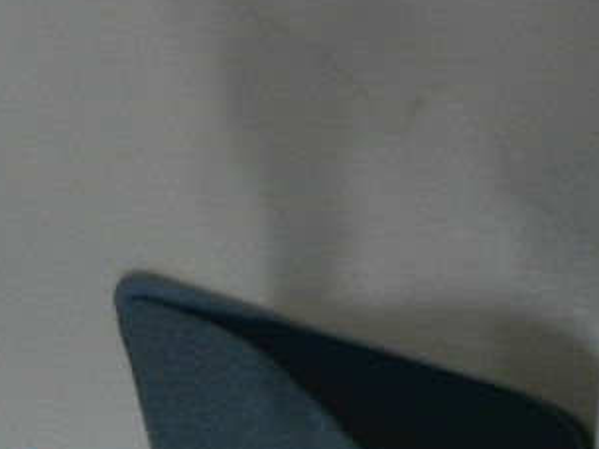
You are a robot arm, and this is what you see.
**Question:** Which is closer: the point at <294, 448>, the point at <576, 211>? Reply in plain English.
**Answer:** It's the point at <576, 211>.

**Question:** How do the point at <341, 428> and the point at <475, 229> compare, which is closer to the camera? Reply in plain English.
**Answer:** The nearer one is the point at <475, 229>.

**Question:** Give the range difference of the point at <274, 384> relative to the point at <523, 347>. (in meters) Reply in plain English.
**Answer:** Estimated 0.022 meters.

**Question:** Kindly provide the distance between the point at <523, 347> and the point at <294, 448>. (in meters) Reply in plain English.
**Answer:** Roughly 0.048 meters in a straight line.

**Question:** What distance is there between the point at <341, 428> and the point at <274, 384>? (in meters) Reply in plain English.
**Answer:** Roughly 0.014 meters in a straight line.

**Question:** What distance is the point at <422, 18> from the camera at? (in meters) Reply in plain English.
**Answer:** It's 0.116 meters away.

